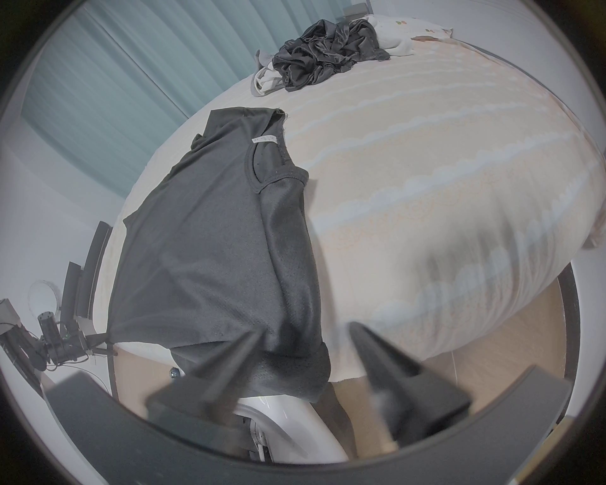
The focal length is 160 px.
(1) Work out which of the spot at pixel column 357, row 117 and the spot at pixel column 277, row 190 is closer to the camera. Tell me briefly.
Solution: The spot at pixel column 277, row 190 is nearer the lens.
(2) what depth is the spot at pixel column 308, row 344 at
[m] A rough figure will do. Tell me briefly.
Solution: The camera is 0.09m from the spot at pixel column 308, row 344.
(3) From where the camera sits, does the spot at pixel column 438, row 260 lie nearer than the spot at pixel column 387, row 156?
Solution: Yes
